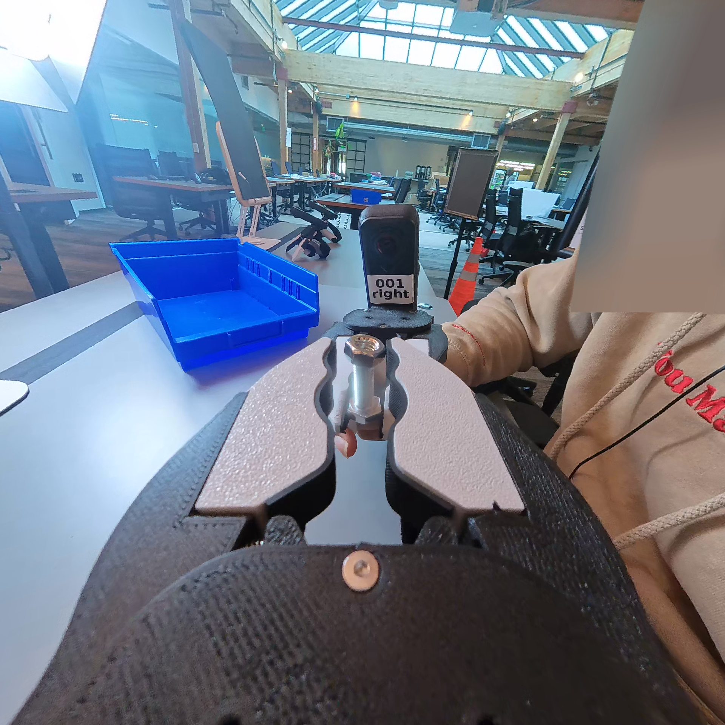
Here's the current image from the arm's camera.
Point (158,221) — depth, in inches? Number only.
150.0

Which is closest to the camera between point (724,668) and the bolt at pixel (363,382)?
bolt at pixel (363,382)

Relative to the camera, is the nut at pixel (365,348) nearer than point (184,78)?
Yes.

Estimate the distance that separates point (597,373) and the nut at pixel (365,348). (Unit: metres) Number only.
0.251

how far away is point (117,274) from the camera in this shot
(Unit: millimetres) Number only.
671

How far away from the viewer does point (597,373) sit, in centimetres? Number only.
27.3

